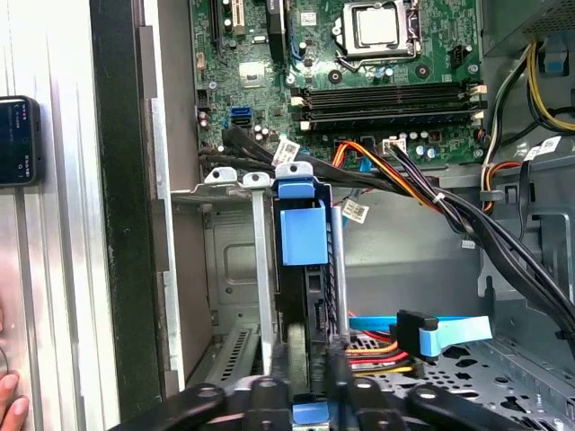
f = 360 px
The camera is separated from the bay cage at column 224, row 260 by 32 centimeters.
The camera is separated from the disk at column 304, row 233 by 17 centimeters.
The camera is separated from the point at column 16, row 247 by 33 centimeters.
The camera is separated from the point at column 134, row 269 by 15 centimeters.
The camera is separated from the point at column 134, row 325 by 15 centimeters.
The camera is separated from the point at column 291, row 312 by 17 centimeters.
